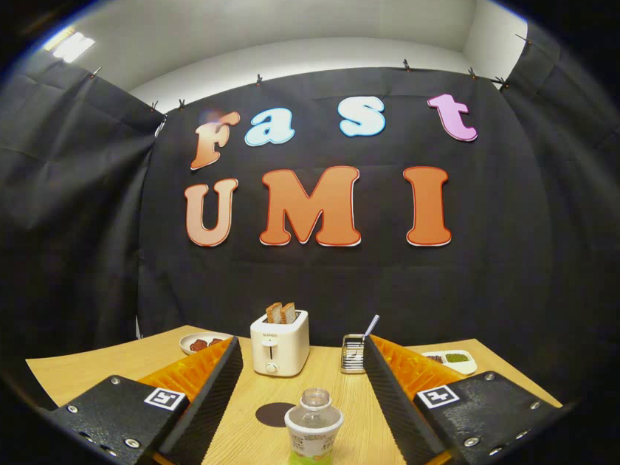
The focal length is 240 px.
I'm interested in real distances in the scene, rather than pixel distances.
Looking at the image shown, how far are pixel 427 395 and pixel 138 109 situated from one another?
185.0cm

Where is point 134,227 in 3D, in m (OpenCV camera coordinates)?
(-0.963, -0.041, 1.082)

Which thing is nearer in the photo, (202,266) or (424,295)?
(424,295)

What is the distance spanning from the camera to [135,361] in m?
0.454

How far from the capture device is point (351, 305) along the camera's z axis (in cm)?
74.6

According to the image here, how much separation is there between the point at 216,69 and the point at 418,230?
184.6cm

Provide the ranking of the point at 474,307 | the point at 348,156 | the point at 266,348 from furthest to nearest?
the point at 348,156 > the point at 474,307 > the point at 266,348

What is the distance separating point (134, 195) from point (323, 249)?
1.126 meters

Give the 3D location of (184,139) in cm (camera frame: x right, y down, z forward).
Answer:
(-69.7, -61.2, 113.9)

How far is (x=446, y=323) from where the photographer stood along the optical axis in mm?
655

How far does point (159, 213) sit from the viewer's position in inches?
42.51

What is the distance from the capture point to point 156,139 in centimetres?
123.8

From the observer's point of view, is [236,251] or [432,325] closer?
[432,325]

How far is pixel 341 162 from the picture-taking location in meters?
0.827

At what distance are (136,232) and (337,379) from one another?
4.143 feet

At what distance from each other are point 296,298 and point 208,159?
82.6cm

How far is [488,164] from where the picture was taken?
67.9cm

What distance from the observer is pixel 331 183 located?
810 millimetres

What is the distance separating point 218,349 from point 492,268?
0.839m

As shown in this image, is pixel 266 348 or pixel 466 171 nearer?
pixel 266 348

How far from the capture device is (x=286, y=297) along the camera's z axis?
2.667ft

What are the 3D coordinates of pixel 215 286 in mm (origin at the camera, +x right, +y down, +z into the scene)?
(-392, 256, 926)

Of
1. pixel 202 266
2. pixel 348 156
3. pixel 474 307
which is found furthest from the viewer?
pixel 202 266
